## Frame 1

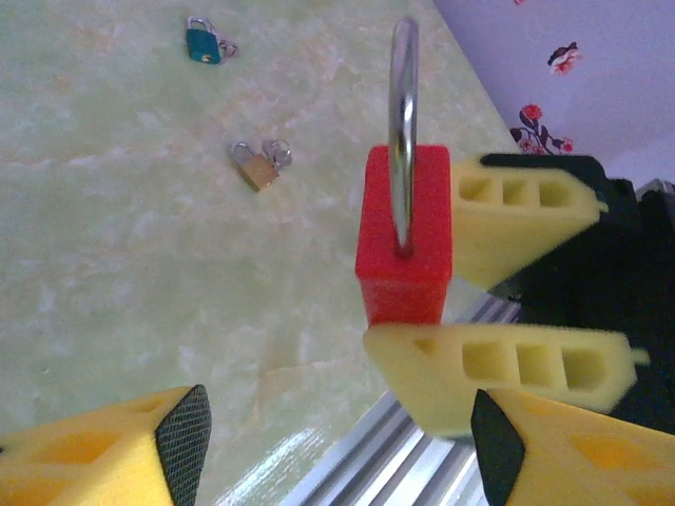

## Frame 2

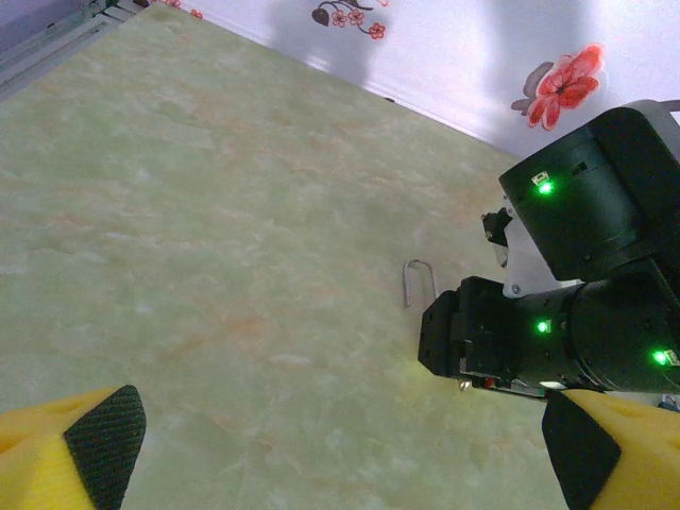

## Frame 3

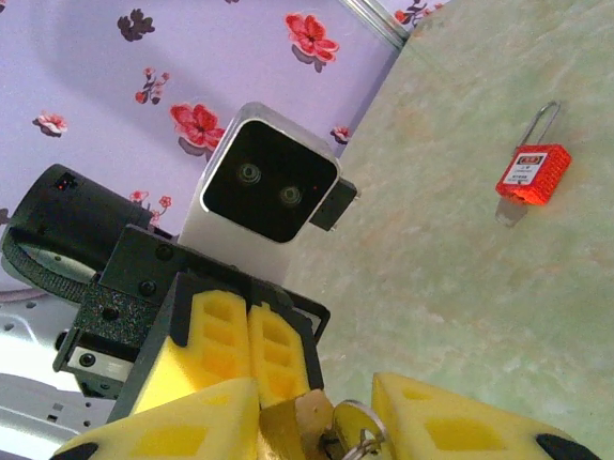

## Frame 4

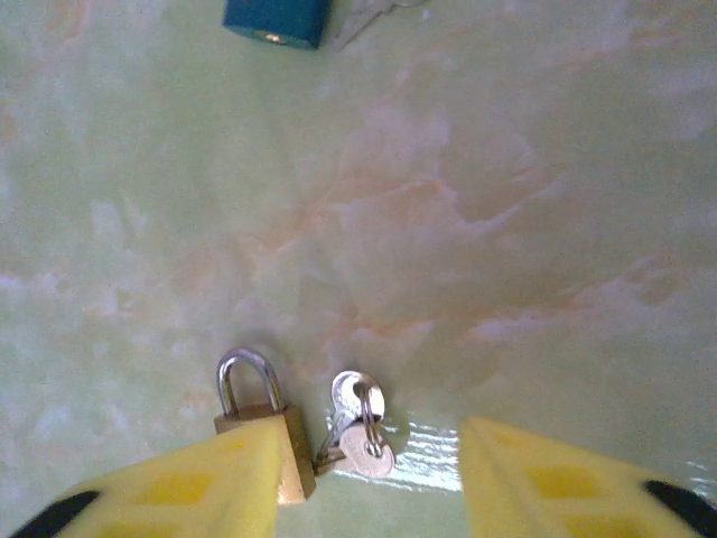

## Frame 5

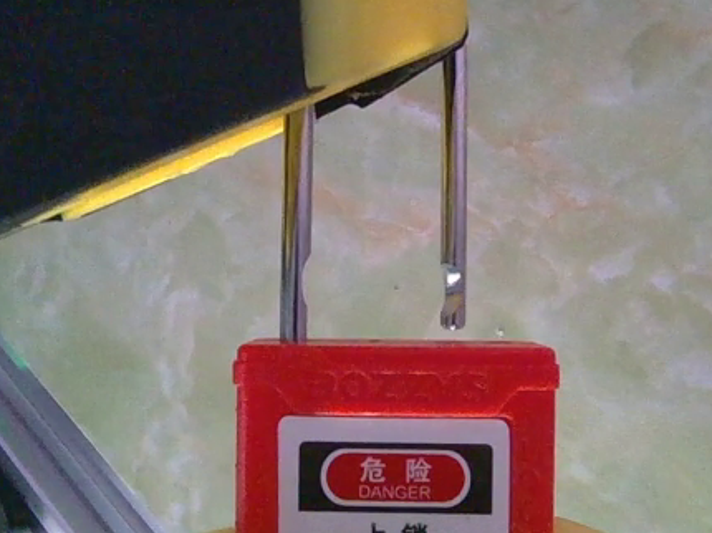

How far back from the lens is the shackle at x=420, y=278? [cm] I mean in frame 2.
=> 39.8 cm
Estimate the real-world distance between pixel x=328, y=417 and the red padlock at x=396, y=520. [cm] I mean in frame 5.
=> 1.4 cm
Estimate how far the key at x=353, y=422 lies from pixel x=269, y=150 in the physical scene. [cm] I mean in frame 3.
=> 10.5 cm
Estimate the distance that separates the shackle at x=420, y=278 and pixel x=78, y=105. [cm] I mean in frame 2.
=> 35.7 cm
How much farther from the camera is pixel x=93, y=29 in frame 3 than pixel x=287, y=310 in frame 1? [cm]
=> 34.7 cm
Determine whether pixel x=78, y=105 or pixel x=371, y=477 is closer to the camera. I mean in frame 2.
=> Pixel x=371, y=477
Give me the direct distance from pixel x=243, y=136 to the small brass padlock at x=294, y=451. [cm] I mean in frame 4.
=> 8.4 cm
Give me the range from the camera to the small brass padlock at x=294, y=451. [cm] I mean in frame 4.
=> 11.3 cm
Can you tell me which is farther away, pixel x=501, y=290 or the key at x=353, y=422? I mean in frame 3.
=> Pixel x=501, y=290
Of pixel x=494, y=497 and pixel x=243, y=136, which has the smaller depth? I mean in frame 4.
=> Pixel x=494, y=497
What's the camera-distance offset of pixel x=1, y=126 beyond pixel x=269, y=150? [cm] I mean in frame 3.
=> 47.6 cm
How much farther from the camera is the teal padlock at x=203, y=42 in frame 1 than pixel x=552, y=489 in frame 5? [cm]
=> 27.1 cm
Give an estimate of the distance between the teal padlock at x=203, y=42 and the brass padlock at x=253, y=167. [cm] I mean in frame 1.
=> 11.6 cm
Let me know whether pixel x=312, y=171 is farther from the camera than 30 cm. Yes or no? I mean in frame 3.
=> No
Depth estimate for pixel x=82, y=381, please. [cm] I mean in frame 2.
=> 24.6 cm
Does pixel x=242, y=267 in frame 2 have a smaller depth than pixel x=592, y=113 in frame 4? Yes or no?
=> No
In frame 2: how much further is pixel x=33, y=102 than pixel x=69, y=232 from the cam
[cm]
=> 6.4 cm
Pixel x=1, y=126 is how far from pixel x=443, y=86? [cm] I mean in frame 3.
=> 65.7 cm
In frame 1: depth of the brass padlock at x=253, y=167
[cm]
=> 33.1 cm
